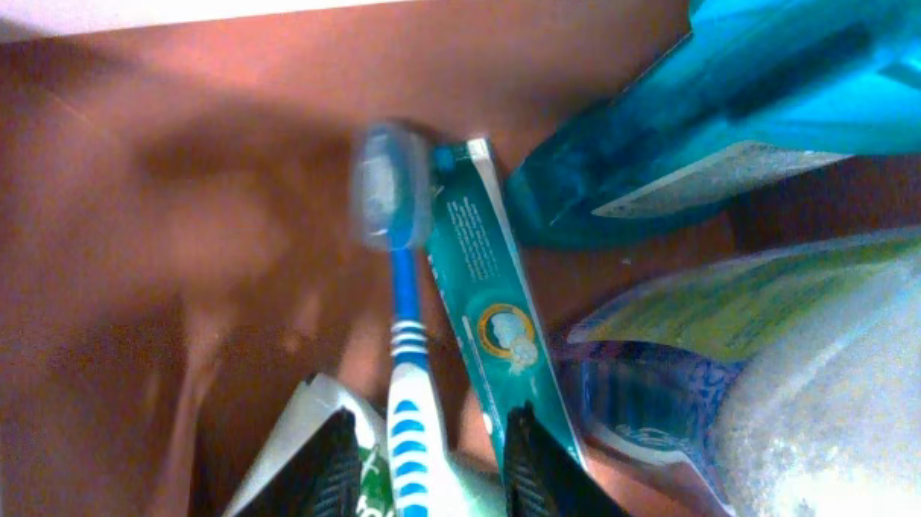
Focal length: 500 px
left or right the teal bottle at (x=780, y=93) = right
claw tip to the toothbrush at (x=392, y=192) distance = 0.07 meters
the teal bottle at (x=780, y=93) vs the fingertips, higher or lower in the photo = higher
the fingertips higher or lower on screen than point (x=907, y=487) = higher
